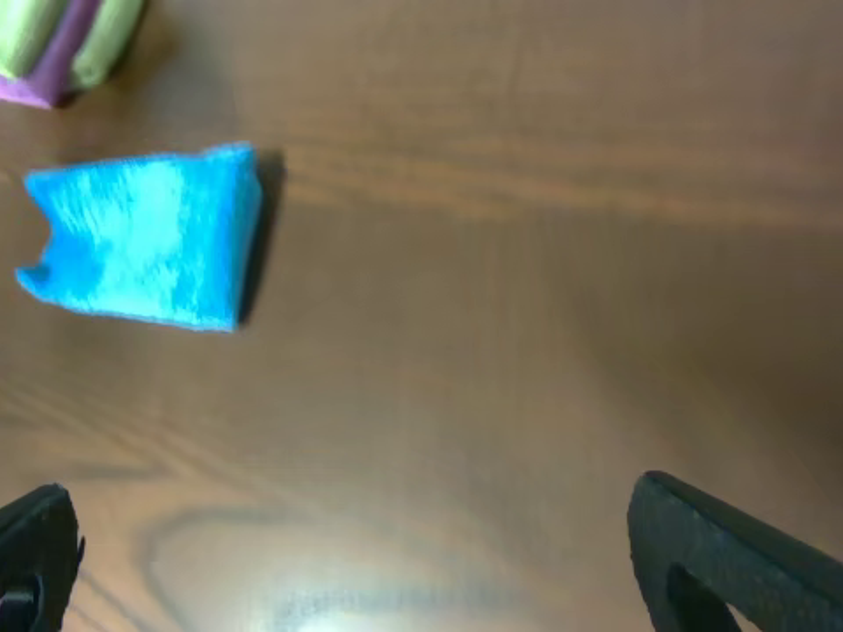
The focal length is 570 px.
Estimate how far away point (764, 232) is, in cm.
24.8
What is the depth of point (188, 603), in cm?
28.9
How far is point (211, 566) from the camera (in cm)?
29.1
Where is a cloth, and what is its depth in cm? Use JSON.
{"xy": [151, 213], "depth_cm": 35.1}
